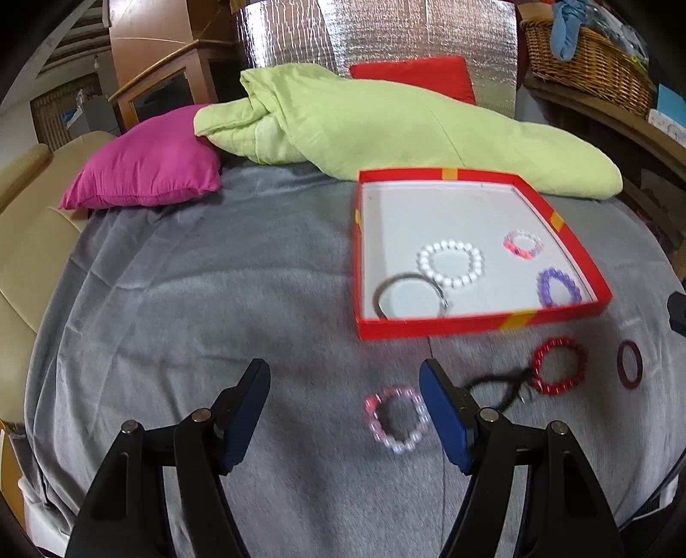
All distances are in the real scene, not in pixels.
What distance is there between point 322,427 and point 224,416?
0.370ft

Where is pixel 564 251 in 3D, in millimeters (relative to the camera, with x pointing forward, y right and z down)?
(239, 276, -54)

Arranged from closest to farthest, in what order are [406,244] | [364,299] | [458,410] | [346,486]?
[458,410] < [346,486] < [364,299] < [406,244]

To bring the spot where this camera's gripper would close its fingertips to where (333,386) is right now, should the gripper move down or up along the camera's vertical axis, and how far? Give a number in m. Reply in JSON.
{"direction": "down", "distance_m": 0.033}

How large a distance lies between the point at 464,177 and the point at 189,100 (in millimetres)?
870

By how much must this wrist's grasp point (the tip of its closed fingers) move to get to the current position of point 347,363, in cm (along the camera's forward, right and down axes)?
(7.0, 0.3, 1.9)

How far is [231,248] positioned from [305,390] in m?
0.229

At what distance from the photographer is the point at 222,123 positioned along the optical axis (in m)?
0.357

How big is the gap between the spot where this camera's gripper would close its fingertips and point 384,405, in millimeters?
69

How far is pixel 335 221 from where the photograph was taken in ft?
1.086

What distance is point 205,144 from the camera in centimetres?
38.9

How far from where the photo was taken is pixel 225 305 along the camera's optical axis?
258mm

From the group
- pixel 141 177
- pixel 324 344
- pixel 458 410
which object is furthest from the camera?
pixel 141 177

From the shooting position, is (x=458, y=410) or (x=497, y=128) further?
(x=497, y=128)

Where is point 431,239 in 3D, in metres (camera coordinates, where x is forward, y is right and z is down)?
(0.280, 0.099, -0.062)

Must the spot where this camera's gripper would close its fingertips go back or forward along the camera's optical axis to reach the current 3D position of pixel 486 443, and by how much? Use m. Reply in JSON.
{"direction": "back", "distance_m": 0.069}

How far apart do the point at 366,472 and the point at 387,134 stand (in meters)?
0.421

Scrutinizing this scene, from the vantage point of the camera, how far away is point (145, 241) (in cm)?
40.9

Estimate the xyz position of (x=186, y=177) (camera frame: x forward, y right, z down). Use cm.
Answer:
(37.9, -28.1, -21.2)

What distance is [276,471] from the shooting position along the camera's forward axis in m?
0.149

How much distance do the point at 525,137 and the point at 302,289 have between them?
45.6 centimetres

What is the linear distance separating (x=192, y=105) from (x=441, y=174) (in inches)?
25.14

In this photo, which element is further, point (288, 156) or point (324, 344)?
point (288, 156)

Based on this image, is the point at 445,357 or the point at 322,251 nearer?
the point at 445,357

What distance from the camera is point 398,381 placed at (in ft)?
0.605

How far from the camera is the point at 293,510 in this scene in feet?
0.426

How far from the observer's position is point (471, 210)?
0.308m
